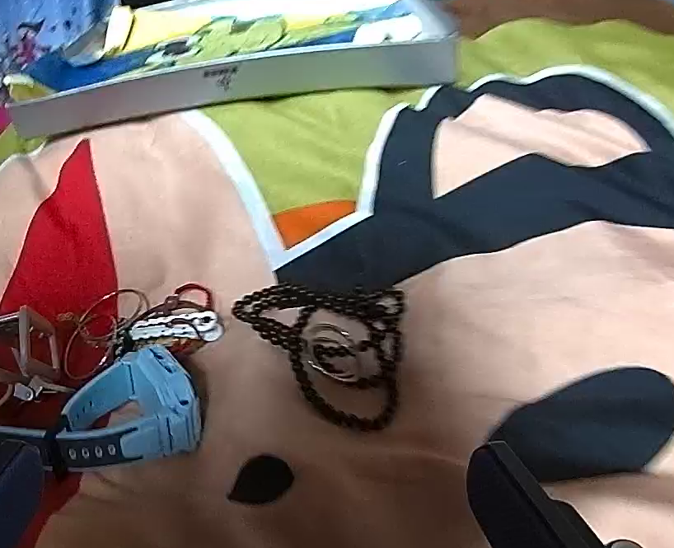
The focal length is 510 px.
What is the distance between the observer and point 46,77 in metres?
0.38

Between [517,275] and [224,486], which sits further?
[517,275]

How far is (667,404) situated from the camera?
0.19 metres

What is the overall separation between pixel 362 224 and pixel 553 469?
6.43 inches

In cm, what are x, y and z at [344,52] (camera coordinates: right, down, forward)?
(0.9, -14.4, 30.9)

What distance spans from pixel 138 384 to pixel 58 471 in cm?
5.5

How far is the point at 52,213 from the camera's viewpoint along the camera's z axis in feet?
1.04

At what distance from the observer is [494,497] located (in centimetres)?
9.6

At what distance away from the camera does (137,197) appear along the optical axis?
32.7 centimetres

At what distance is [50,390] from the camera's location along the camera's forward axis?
0.749ft

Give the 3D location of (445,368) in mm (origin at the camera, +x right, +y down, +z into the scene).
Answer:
(53, 45, 238)

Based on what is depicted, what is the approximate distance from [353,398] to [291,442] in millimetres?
44

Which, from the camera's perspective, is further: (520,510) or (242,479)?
(242,479)

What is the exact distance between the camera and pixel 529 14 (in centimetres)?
42.2

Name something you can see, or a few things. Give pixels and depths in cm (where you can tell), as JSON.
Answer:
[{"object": "bed", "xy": [553, 305], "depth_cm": 23.7}, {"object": "silvery bracelet", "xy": [178, 325]}, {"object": "dark bead necklace", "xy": [334, 354]}, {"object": "light blue watch", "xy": [141, 412]}, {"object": "shallow white box", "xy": [256, 78], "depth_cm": 32.2}, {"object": "pale grey watch", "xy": [21, 350], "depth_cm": 20.7}]

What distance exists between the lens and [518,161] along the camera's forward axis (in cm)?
27.8

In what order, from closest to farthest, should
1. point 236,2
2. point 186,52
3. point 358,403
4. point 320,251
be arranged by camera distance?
point 358,403
point 320,251
point 186,52
point 236,2

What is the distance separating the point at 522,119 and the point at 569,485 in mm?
228
